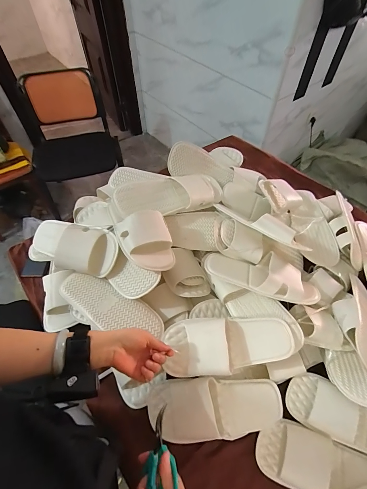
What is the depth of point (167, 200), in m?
0.651
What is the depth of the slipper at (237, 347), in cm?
52.6
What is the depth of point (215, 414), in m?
0.482
